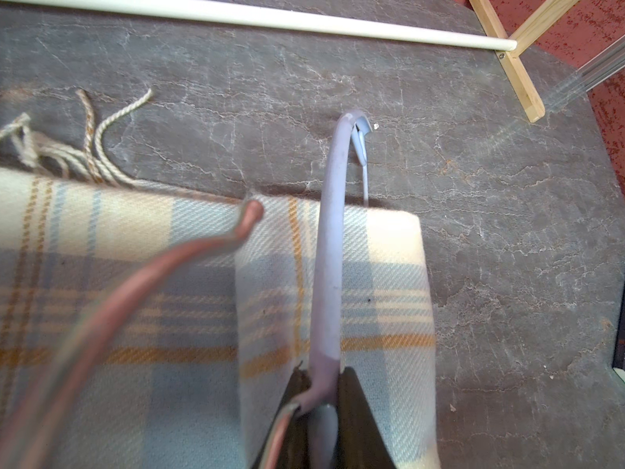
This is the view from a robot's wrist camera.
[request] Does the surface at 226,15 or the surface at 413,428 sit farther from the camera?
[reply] The surface at 226,15
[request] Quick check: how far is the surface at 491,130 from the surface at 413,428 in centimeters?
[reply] 34.6 cm
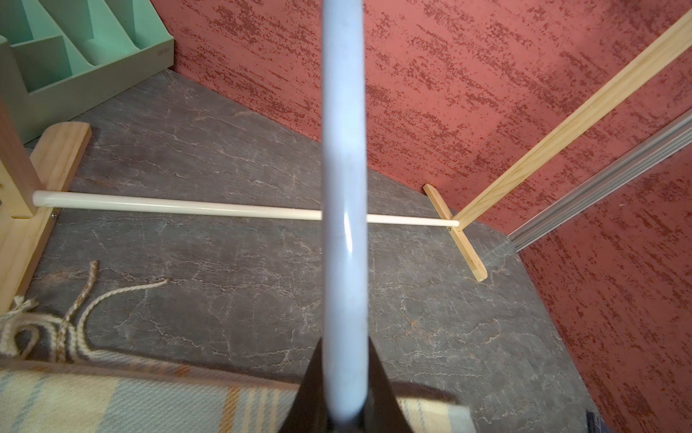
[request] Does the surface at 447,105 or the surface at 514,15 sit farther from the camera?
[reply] The surface at 447,105
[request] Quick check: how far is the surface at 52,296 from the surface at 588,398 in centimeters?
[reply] 69.3 cm
